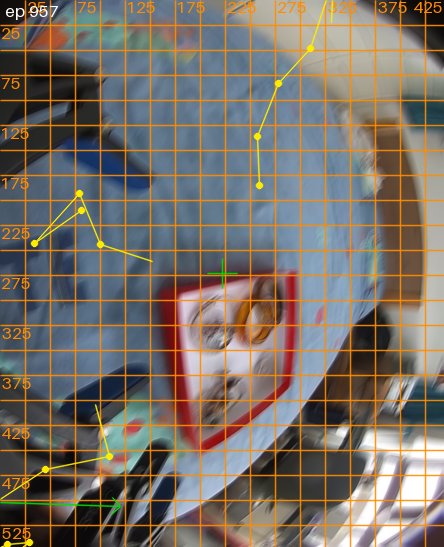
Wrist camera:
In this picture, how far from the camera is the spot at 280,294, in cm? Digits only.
32
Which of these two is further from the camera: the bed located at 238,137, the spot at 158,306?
bed located at 238,137
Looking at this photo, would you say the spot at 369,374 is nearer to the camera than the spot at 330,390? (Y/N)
Y
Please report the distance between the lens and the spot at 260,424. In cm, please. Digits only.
32
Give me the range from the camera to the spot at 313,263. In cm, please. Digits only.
43
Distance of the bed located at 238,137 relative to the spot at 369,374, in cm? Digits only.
178
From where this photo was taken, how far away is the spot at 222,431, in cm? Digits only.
23
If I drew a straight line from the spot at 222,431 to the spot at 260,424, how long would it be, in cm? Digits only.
14
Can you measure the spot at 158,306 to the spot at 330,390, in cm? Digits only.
188
